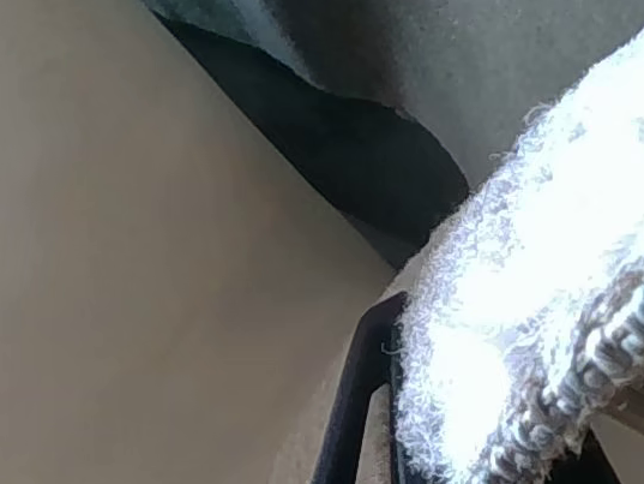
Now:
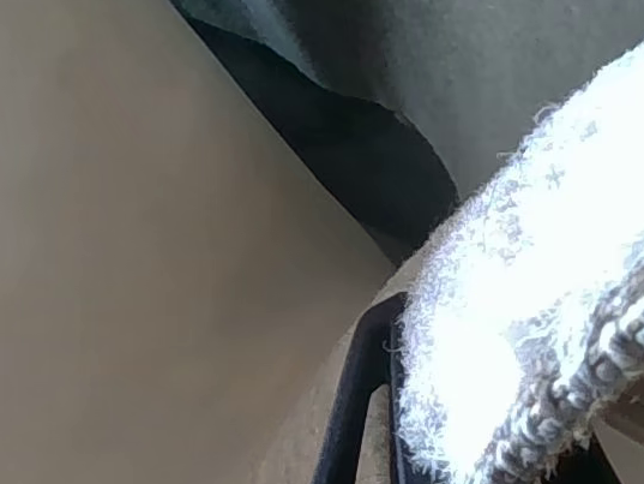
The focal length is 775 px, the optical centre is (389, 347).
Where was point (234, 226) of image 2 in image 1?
[230, 233]
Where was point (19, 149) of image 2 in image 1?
[7, 163]
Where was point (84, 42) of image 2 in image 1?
[70, 52]
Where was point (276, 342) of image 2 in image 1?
[277, 349]
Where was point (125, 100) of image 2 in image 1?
[114, 109]
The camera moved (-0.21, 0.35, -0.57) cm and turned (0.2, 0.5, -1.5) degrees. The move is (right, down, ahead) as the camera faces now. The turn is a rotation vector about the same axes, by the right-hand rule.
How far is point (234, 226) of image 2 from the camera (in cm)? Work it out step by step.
In image 1: (230, 233)
Lens distortion: small
With the camera's turn undone = (230, 233) rotated by (-0.2, -0.5, 1.5) degrees = (226, 231)
Disparity in x = 226 - 234 = -8 px, too small to triangulate
Estimated depth: about 34.8 cm
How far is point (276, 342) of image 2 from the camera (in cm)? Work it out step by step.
In image 1: (277, 349)
Lens distortion: small
With the camera's turn undone = (277, 349) rotated by (-0.2, -0.5, 1.5) degrees = (270, 349)
Disparity in y = 349 - 342 = 7 px, too small to triangulate
Estimated depth: about 40.4 cm
